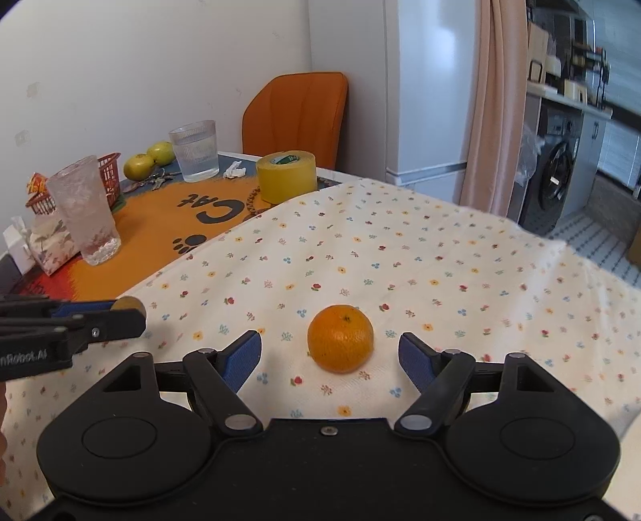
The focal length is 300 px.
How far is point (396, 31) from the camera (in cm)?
58.2
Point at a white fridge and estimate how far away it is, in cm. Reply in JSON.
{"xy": [408, 57], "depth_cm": 63.0}
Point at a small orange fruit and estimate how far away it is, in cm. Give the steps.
Pixel: (339, 333)
Edges: (340, 304), (340, 372)
Size in the image = 372 - 304 = 68 px
Actual size: about 4.2 cm
Distance from the camera = focal length * actual size / size in the image = 300 * 4.2 / 68 = 18.5 cm
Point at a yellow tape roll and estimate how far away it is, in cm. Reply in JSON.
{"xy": [285, 174], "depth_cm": 35.6}
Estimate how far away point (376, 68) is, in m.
0.70
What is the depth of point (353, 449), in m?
0.05
